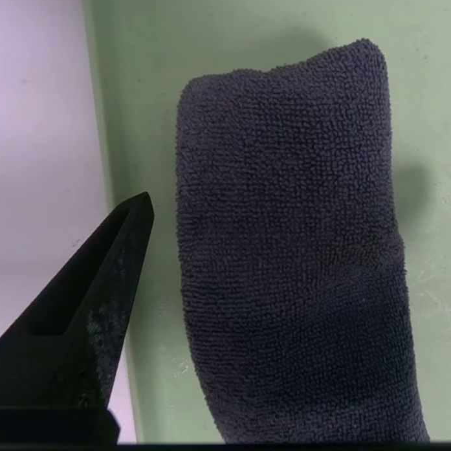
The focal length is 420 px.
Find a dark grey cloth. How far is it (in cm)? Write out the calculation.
Location: (296, 309)
Opposite edges: (181, 264), (401, 239)
Span in pixels = sqrt((401 - 181)^2 + (264 - 239)^2) = 221 px
True span ≈ 6.1 cm
Distance from the camera = focal length * true span / span in pixels = 420 * 6.1 / 221 = 11.6 cm
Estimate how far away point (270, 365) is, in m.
0.112
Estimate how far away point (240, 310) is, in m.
0.109
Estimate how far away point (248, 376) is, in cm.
11.3
